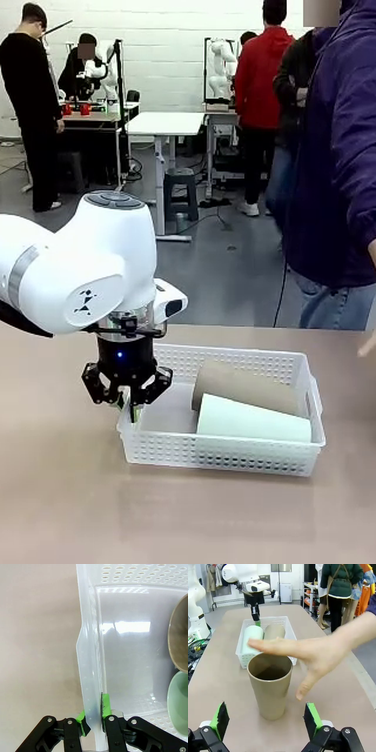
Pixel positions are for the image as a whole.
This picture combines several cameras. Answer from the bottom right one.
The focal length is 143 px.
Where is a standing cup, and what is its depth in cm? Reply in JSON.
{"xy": [269, 687], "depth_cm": 24.9}
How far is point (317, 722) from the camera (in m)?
0.100
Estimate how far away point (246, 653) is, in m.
0.464
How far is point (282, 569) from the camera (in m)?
3.342
